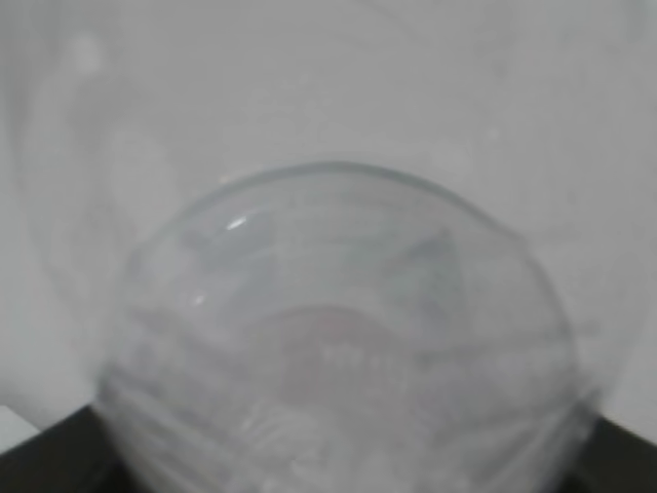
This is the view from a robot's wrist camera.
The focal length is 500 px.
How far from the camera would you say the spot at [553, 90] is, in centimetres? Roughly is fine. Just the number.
37
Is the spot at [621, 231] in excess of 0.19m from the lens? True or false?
true
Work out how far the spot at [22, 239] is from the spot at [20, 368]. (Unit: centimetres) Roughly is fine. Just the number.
13
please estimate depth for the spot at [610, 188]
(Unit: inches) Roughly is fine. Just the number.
14
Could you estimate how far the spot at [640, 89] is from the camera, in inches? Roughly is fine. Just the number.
14
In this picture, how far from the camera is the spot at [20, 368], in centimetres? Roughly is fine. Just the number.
49
